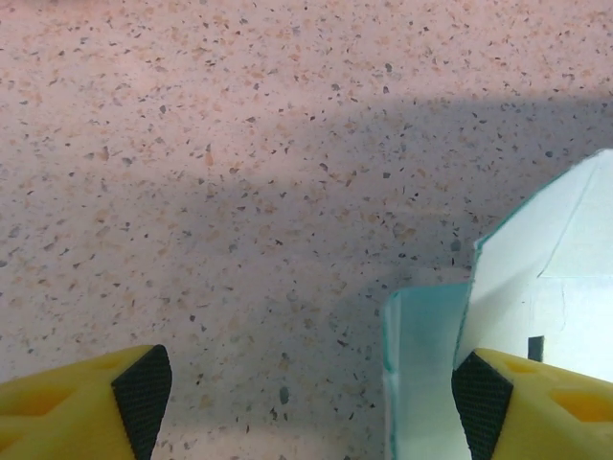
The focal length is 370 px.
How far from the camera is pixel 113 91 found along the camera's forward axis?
0.499 feet

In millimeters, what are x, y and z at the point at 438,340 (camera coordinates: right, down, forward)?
(50, 42, 140)

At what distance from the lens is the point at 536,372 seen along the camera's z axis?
7.4 centimetres

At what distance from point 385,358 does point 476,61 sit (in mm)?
139

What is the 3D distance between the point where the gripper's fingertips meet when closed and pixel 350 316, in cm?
4.5

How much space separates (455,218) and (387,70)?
73 mm

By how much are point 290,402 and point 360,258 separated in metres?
0.057

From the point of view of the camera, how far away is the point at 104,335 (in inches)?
5.02

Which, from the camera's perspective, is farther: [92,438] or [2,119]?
[2,119]

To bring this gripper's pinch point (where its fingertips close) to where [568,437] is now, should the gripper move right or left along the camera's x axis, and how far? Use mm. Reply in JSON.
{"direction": "right", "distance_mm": 37}

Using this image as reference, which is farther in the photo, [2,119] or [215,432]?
[2,119]

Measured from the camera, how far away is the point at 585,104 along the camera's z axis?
16.9cm

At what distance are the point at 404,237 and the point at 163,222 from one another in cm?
9.2

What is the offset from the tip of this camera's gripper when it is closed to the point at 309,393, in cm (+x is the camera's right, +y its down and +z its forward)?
(0.0, 2.2, 3.5)

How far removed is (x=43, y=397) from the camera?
0.228 feet

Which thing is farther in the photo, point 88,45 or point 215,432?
point 88,45

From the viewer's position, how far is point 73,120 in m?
0.148

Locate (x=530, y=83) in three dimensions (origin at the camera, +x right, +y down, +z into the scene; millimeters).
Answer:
(103, -67, 170)

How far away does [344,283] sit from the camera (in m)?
0.139

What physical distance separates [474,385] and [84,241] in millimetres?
133

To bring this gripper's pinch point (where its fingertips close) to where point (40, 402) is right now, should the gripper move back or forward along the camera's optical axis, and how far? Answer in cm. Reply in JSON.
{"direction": "back", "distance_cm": 2.4}

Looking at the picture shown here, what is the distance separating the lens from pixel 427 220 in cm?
14.8

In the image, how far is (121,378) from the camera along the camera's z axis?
72 mm

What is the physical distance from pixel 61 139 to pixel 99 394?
11.9 cm

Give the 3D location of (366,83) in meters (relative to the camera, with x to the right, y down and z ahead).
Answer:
(0.026, -0.064, 0.163)

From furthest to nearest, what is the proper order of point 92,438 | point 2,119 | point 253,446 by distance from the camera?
point 2,119 → point 253,446 → point 92,438

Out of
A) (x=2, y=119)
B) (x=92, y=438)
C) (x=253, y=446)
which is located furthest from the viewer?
(x=2, y=119)
